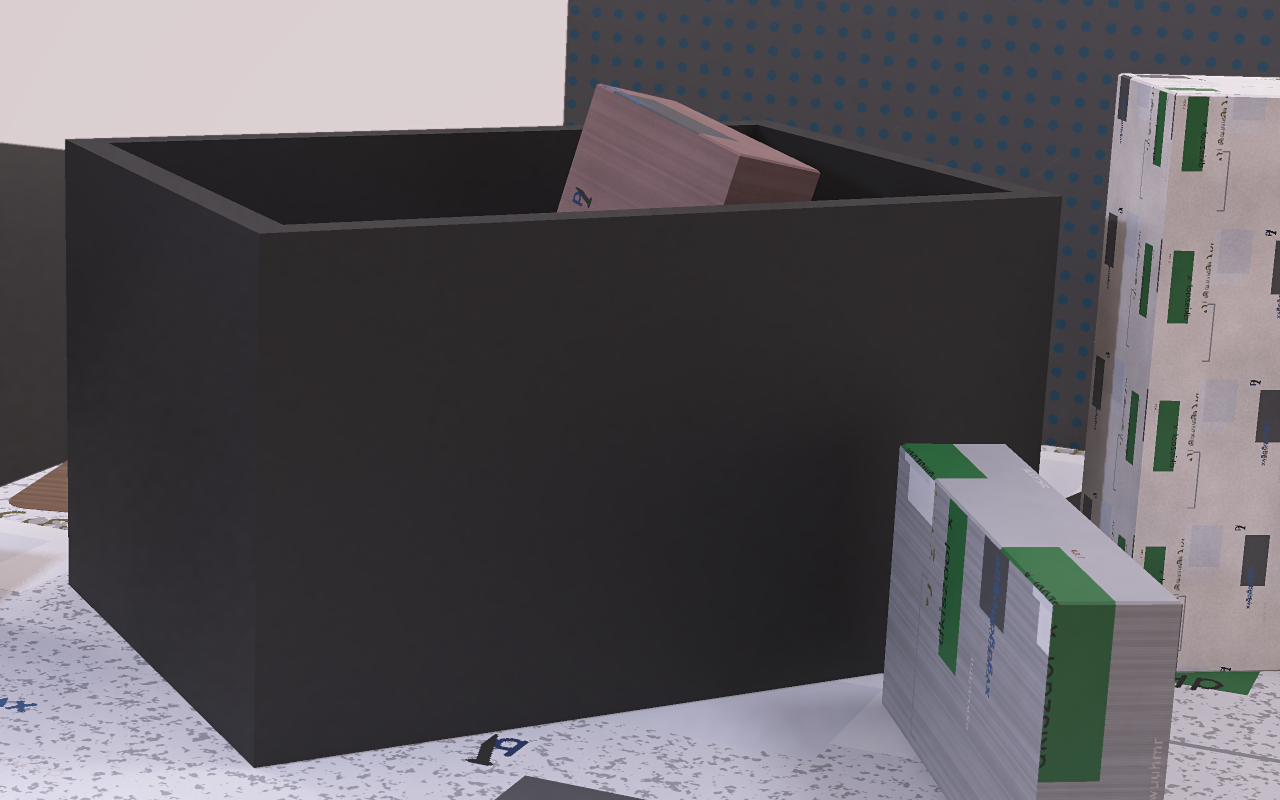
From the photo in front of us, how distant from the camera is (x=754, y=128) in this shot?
3.474 ft

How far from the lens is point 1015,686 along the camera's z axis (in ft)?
2.40

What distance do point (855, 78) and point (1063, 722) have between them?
0.89 metres

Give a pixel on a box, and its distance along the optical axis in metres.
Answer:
(1022,637), 0.727 metres

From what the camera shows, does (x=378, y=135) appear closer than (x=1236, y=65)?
Yes

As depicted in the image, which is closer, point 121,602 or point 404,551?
point 404,551

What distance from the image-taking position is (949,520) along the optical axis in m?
0.80

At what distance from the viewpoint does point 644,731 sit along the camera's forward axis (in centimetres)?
85.0

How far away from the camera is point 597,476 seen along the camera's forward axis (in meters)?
0.84

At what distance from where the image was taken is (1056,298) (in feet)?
5.03

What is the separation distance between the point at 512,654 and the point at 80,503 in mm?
205

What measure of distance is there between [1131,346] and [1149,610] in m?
0.23

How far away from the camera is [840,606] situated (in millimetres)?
900

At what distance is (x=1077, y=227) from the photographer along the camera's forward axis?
59.79 inches

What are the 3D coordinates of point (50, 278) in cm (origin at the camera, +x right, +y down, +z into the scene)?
(-113.6, -23.4, 493.4)

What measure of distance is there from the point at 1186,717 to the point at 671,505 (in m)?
0.20

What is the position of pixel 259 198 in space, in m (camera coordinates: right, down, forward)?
(-0.143, -0.076, 0.961)
